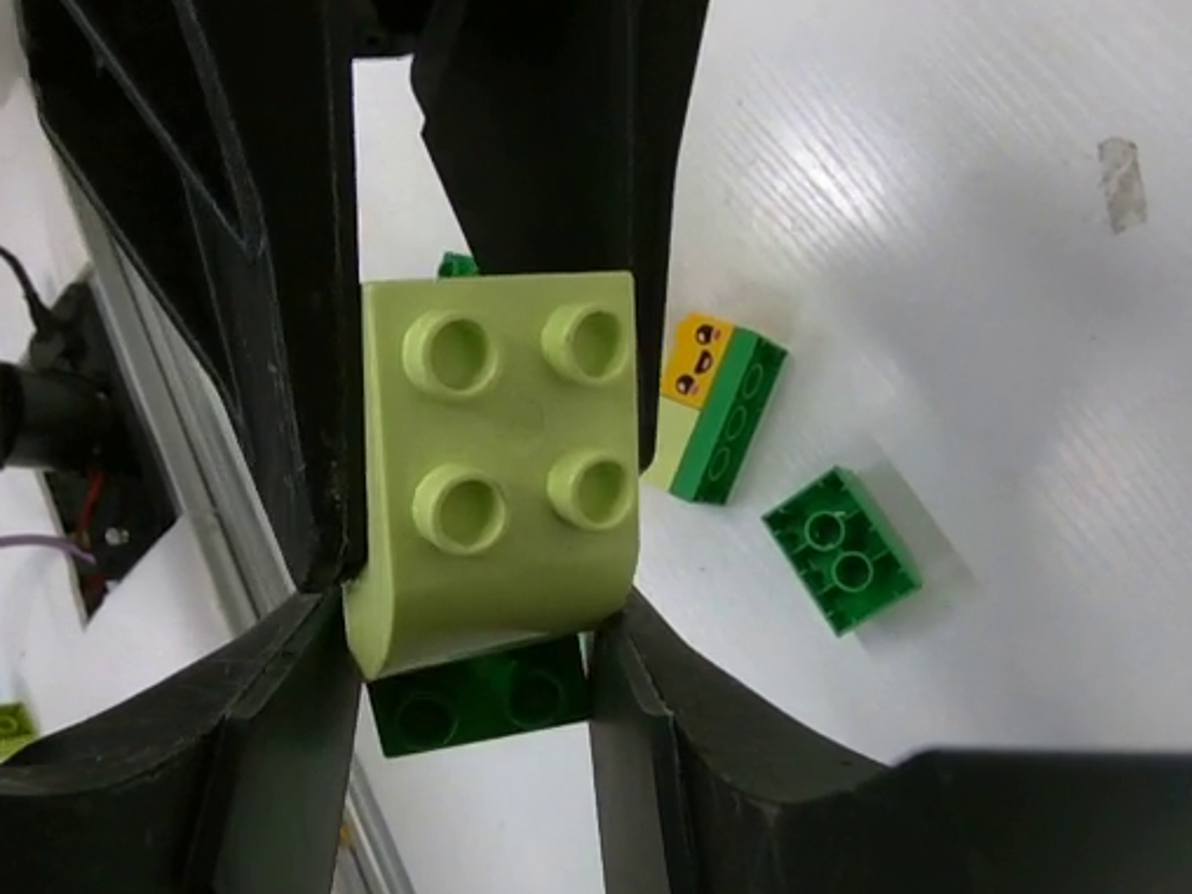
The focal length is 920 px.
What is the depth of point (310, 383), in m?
0.092
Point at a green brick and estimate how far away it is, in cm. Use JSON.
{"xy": [831, 531], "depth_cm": 30.8}
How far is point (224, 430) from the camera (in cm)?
52.1
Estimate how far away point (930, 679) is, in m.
0.303
